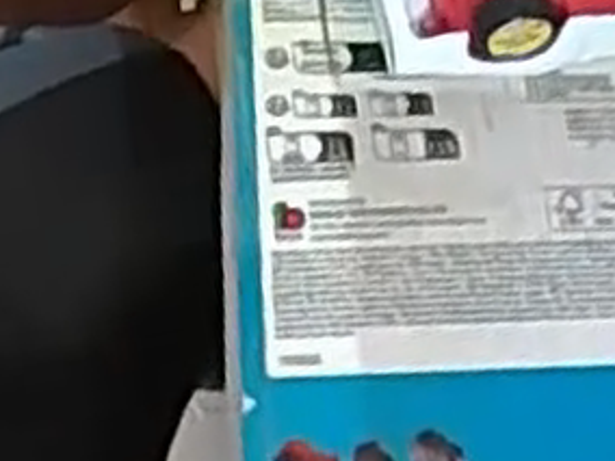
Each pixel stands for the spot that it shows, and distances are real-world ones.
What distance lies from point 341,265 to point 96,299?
179 mm

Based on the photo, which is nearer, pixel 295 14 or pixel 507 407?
pixel 507 407

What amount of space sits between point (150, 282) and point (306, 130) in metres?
0.17

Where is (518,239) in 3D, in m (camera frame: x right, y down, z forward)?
(0.053, 0.002, 0.394)

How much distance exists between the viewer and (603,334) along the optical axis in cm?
38.7

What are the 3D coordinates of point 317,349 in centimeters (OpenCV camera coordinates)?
(0.2, 2.9, 38.2)

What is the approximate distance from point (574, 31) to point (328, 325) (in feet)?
0.31

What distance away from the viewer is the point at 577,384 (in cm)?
38.2

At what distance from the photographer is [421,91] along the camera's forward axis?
41.2cm

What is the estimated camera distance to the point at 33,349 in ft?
1.77

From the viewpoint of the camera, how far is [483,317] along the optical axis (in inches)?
15.23

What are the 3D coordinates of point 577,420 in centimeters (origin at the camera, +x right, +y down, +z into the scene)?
(6.5, 4.6, 37.7)

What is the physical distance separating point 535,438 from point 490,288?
1.53 inches

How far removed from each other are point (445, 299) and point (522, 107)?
5.9 cm

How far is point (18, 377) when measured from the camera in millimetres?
534

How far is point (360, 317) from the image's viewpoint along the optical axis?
15.20 inches

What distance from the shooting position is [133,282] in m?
0.55

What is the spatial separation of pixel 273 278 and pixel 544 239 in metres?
0.07

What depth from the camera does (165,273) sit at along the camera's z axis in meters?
0.56
